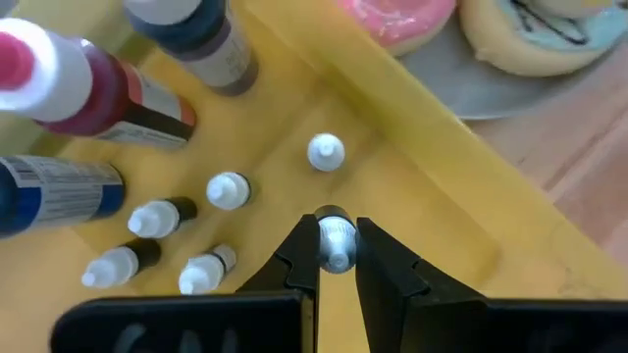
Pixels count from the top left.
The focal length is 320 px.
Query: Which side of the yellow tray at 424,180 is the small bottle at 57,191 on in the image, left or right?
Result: Left.
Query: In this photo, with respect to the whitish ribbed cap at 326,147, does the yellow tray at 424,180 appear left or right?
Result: Right.
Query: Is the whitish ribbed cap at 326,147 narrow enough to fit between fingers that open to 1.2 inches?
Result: Yes.
